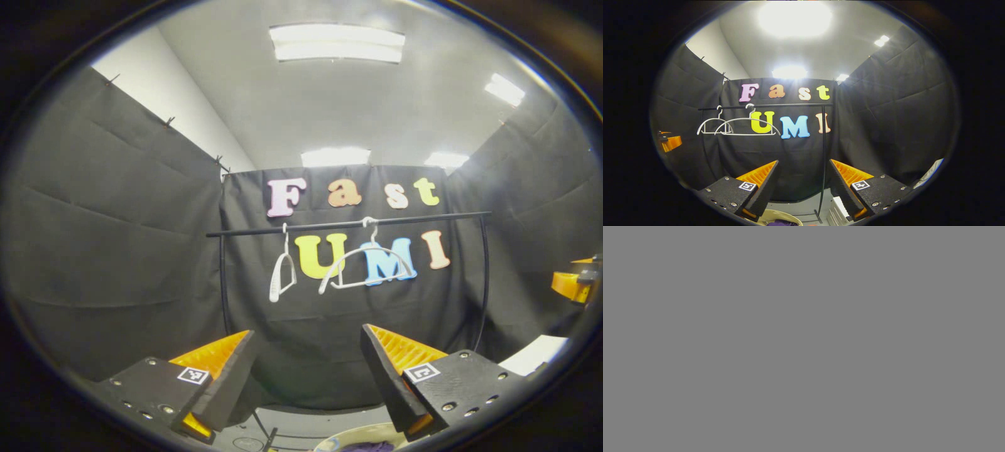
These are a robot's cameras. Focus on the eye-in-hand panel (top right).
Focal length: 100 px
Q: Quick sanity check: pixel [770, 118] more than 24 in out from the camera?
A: yes
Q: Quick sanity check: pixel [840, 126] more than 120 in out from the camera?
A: no
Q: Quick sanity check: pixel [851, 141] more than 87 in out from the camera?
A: no
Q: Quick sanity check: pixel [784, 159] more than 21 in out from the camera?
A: yes
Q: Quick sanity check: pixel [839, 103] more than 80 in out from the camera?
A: no
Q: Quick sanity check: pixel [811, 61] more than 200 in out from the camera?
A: no
